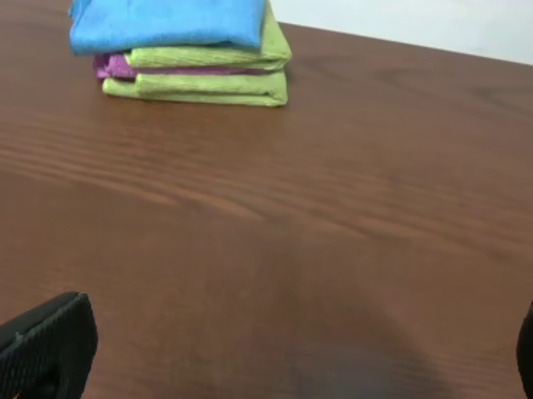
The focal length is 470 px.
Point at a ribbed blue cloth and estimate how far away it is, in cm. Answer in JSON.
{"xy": [188, 0], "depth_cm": 40.7}
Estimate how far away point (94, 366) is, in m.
0.23
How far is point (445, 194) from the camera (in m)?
0.37
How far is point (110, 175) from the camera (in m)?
0.34
